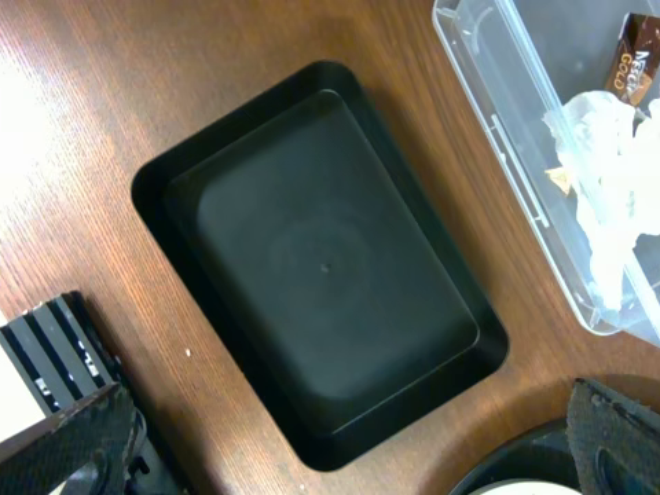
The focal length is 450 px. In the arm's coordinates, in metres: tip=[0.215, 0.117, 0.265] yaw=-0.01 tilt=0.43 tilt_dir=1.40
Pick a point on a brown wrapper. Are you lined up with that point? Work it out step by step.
Brown wrapper: at (645, 35)
Spot straight below the gripper: (327, 278)
Gap right in the image: about 0.251 m
Gap up in the image: about 0.200 m
Image right, in the arm's axes = (cos(yaw), sin(yaw)) = (cos(-0.01), sin(-0.01)) = (1.000, -0.010)
Image up, in the arm's axes = (-sin(yaw), cos(yaw)) = (0.010, 1.000)
Move = gap right * image right + gap up * image up = 0.251 * (1.000, -0.010) + 0.200 * (0.010, 1.000) = (0.253, 0.197) m
Target = tip + move = (0.215, 0.117) + (0.253, 0.197) = (0.468, 0.314) m
Length of the move = sqrt(0.253^2 + 0.197^2) = 0.321 m
Lined up (within 0.02 m)? 0.321 >= 0.02, so no
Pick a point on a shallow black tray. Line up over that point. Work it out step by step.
Shallow black tray: at (285, 208)
Spot straight below the gripper: (327, 278)
Gap right in the image: about -0.036 m
Gap up in the image: about 0.057 m
Image right, in the arm's axes = (cos(yaw), sin(yaw)) = (cos(-0.01), sin(-0.01)) = (1.000, -0.010)
Image up, in the arm's axes = (-sin(yaw), cos(yaw)) = (0.010, 1.000)
Move = gap right * image right + gap up * image up = -0.036 * (1.000, -0.010) + 0.057 * (0.010, 1.000) = (-0.035, 0.057) m
Target = tip + move = (0.215, 0.117) + (-0.035, 0.057) = (0.180, 0.174) m
Length of the move = sqrt((-0.035)^2 + 0.057^2) = 0.067 m
Lined up before the move (within 0.02 m)? 0.067 >= 0.02, so no
